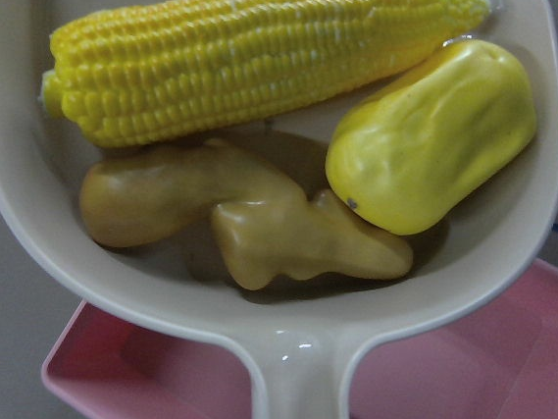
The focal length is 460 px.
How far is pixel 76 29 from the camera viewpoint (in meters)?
0.16

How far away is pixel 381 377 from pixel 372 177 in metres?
0.26

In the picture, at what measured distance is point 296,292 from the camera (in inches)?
7.72

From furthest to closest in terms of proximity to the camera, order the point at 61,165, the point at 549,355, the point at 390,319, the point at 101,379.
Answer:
the point at 549,355 > the point at 101,379 > the point at 61,165 > the point at 390,319

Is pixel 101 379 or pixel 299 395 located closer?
pixel 299 395

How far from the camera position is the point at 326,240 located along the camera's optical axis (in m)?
0.18

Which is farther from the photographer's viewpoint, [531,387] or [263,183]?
[531,387]

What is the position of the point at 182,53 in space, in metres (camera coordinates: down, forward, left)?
(-0.057, 0.166, 0.035)

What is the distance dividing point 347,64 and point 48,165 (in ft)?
0.42

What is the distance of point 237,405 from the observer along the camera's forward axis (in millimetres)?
381

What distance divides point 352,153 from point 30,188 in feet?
0.40

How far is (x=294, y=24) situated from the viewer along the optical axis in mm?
171

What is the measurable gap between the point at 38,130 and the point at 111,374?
23.7 centimetres

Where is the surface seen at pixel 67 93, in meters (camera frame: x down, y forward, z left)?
(-0.041, 0.160, 0.075)

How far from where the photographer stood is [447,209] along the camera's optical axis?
0.611 ft

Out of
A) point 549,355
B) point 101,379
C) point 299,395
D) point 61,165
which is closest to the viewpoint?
point 299,395

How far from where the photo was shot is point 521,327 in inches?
15.04

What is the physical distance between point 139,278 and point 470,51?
0.511 feet

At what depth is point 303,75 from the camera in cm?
17.9

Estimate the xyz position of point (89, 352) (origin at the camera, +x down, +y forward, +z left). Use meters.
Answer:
(0.109, 0.342, 0.144)

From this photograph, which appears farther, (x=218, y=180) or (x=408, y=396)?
(x=408, y=396)

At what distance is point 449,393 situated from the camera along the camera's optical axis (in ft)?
1.23

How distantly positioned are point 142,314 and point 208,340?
0.02 meters
